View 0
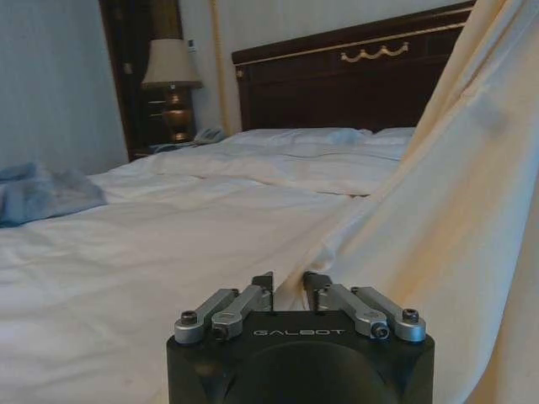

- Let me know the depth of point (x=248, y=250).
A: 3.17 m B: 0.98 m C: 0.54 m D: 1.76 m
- C
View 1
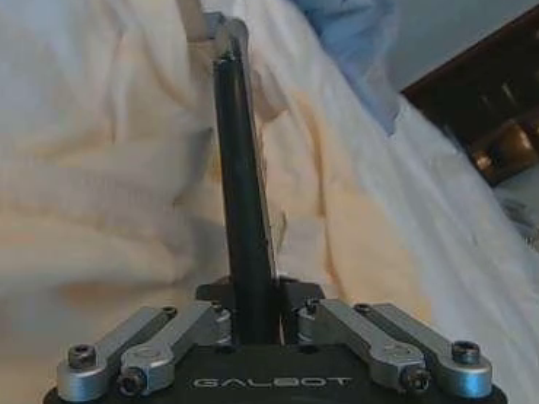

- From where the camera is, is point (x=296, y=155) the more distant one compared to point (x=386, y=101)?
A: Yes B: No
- B
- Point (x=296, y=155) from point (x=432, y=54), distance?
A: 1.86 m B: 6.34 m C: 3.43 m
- C
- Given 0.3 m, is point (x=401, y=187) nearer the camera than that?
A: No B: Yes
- A
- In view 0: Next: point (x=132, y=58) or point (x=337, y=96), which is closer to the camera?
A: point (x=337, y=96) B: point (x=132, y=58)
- A
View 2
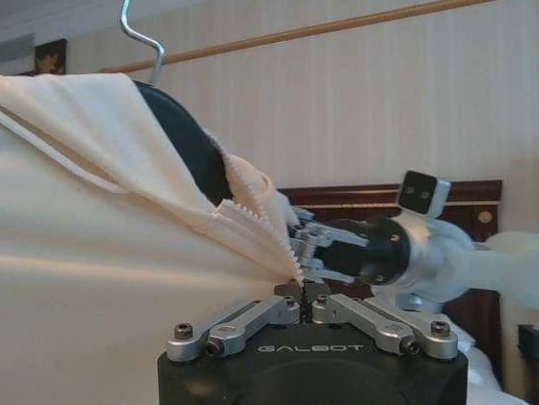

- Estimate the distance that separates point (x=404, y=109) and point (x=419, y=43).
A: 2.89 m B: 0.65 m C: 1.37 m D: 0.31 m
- D
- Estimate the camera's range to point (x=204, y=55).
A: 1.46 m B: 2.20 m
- B
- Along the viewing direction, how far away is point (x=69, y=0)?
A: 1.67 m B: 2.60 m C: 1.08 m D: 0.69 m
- B
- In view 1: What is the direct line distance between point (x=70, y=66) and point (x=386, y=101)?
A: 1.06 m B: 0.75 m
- B
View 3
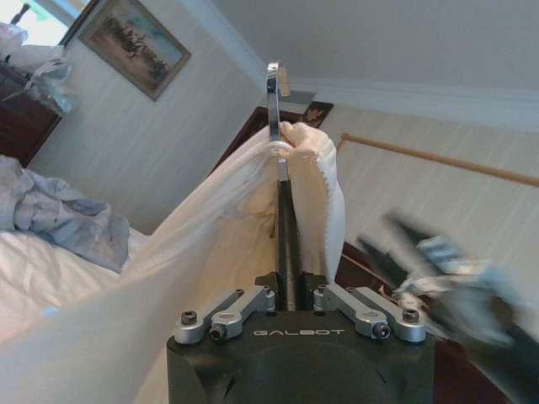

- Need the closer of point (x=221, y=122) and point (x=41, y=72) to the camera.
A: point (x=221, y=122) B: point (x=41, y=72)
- B
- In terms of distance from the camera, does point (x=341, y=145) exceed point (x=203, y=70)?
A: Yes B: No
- B
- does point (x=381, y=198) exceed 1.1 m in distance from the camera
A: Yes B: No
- A
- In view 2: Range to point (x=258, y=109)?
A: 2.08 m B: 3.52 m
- A
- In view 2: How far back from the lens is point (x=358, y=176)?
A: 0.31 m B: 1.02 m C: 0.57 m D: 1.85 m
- D
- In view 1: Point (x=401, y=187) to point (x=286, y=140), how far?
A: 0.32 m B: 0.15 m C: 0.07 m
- A
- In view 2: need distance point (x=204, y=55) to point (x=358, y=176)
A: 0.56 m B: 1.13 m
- B
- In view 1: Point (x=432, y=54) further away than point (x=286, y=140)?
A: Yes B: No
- A
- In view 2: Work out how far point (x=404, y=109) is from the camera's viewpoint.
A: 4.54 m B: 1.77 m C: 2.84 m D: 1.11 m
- B
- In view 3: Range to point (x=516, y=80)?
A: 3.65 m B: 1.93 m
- B
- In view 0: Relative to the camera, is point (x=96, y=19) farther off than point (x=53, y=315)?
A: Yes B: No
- A
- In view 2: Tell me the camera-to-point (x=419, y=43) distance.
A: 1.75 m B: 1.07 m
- A
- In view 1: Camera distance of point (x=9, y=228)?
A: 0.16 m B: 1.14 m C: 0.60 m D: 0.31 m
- A
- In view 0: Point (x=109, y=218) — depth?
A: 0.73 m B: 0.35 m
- A
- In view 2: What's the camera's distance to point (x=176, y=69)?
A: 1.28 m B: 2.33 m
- B
